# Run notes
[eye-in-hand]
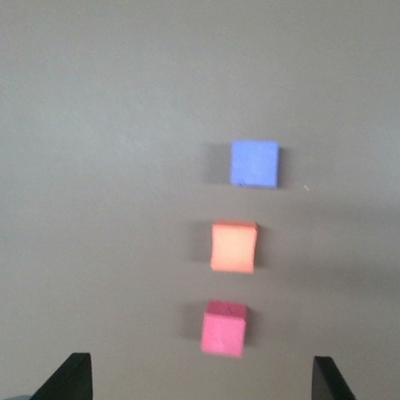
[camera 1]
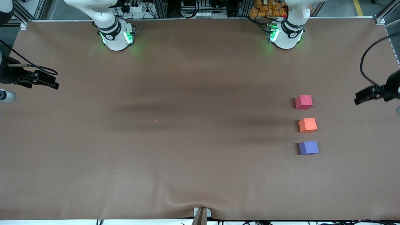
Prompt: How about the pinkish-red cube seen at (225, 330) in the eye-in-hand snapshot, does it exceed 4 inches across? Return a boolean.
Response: False

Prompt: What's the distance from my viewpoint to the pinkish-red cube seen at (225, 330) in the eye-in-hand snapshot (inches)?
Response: Approx. 22 inches

